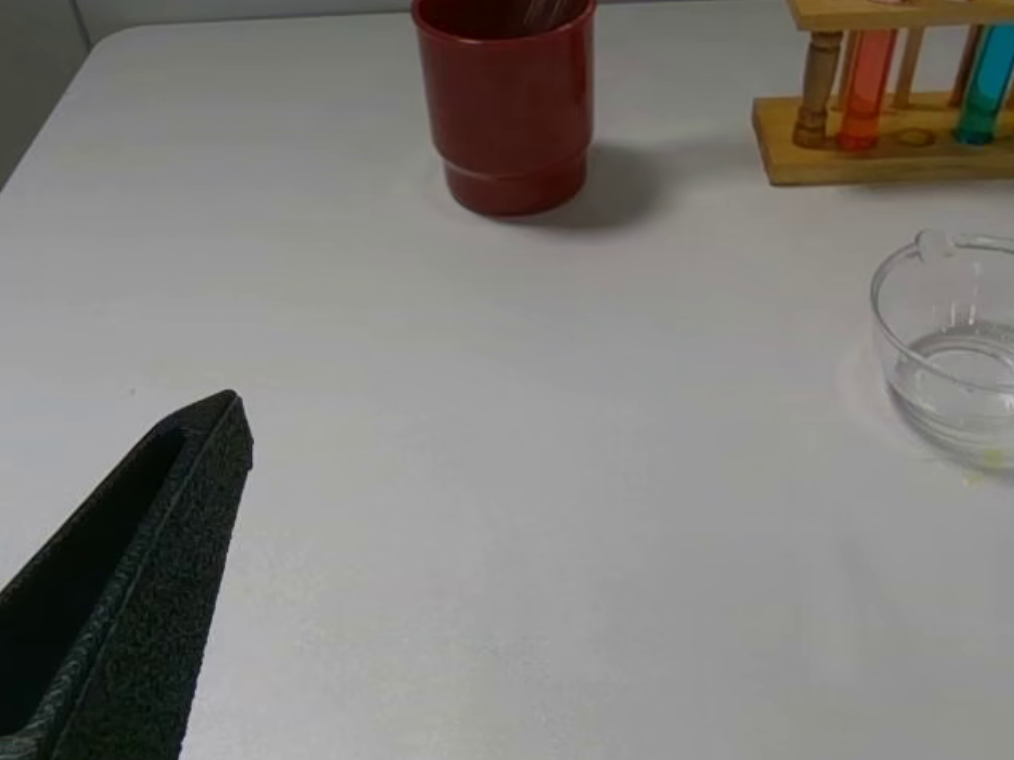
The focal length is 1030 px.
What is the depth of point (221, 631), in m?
0.339
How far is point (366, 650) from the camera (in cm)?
33.2
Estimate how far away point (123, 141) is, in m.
0.544
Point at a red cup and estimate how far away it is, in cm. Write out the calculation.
Pixel: (507, 77)
Opposite edges: (425, 90), (591, 90)
Span in the image = 591 - 425 = 166 px
Physical span ≈ 7.3 cm
Distance = focal length * physical span / span in the image = 1030 * 7.3 / 166 = 45.3 cm
